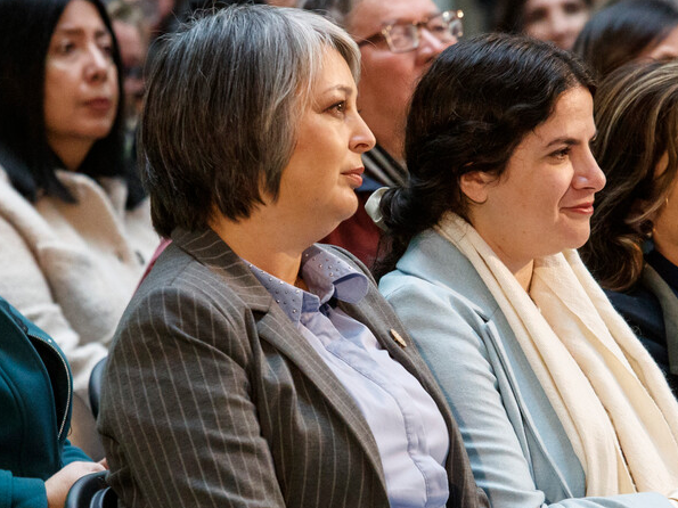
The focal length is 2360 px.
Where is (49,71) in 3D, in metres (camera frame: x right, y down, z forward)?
(-0.81, -0.51, 6.63)

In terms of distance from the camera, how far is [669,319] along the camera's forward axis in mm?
4598

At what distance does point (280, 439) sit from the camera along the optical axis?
10.0 feet

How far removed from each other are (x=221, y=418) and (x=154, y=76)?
65 centimetres

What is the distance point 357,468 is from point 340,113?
63 centimetres

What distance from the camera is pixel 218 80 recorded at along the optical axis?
3.28 meters

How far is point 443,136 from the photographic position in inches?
165

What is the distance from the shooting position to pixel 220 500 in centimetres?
288

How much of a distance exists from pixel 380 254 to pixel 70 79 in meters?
2.30

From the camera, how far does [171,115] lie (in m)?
3.32

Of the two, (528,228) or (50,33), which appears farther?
(50,33)

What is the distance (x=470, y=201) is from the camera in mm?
4243

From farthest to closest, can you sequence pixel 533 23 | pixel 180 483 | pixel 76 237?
1. pixel 533 23
2. pixel 76 237
3. pixel 180 483

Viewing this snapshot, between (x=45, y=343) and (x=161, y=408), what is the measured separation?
1396mm

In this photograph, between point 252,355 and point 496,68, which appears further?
point 496,68

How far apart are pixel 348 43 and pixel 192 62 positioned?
374 mm

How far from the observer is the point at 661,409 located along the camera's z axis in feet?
13.8

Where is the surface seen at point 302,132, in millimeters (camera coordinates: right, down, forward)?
(-52, -173, 3366)

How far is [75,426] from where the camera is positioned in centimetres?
528

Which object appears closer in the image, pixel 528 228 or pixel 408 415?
pixel 408 415

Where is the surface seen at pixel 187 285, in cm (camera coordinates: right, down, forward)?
(-20, 4, 307)

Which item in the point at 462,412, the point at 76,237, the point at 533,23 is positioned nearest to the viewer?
the point at 462,412

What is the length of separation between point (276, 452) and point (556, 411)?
3.30 ft
